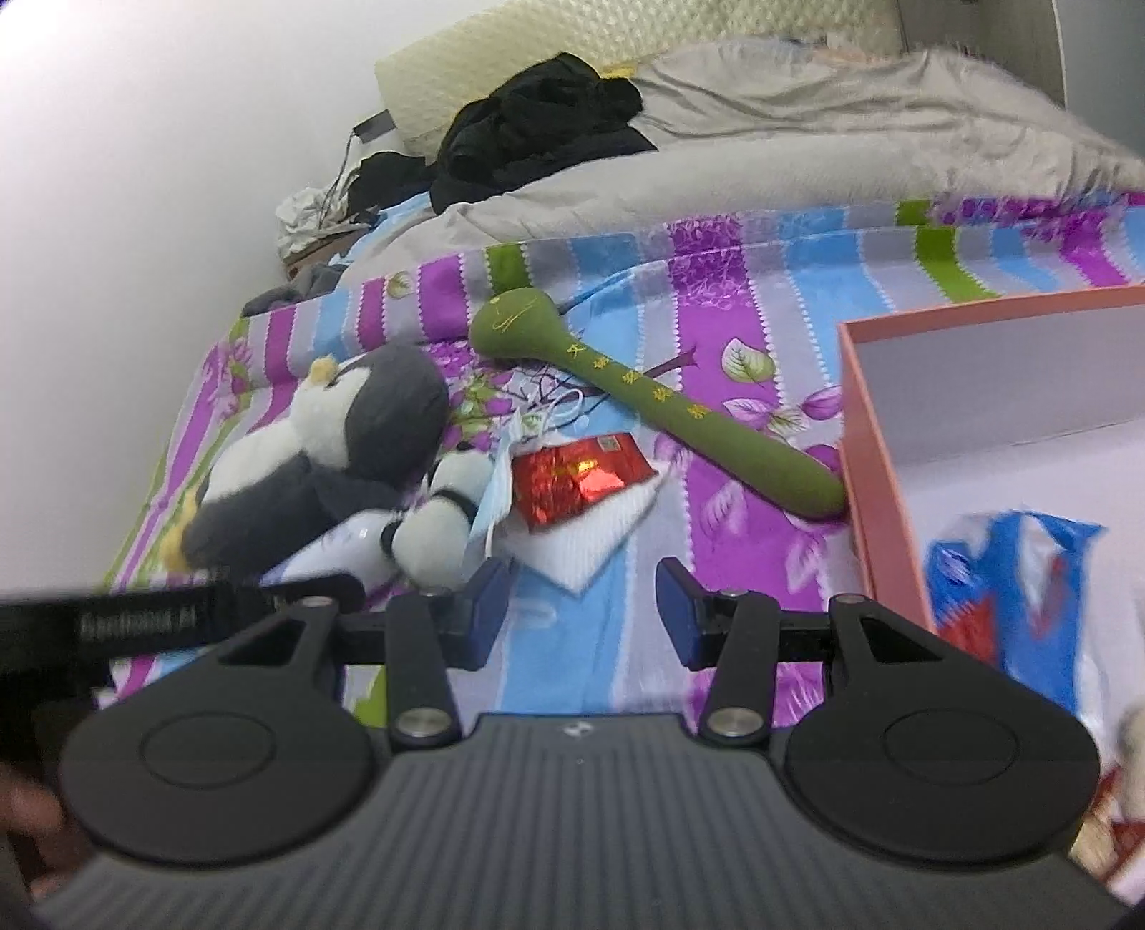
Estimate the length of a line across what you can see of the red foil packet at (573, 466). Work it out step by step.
True size: about 5.1 cm
Opposite edges: (562, 443), (592, 505)
Size in the image = sqrt((592 - 562)^2 + (505 - 443)^2) = 69 px
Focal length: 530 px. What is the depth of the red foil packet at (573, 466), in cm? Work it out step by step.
Depth = focal length * true size / size in the image = 530 * 5.1 / 69 = 39.2 cm
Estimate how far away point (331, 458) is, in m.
0.413
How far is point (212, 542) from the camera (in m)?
0.362
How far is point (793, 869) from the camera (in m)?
0.033
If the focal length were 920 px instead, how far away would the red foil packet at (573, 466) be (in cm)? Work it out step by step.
Depth = focal length * true size / size in the image = 920 * 5.1 / 69 = 68.0 cm
